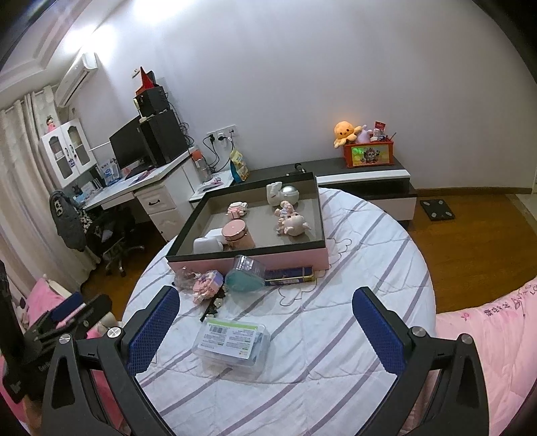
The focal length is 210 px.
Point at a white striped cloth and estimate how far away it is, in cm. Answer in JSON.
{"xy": [323, 380], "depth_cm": 17.4}
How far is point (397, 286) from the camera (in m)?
0.231
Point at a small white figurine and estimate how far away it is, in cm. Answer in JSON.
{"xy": [277, 194], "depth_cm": 43.9}
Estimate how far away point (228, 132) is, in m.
1.395
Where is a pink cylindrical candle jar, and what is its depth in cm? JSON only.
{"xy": [235, 232], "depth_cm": 34.3}
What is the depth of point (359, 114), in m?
1.125
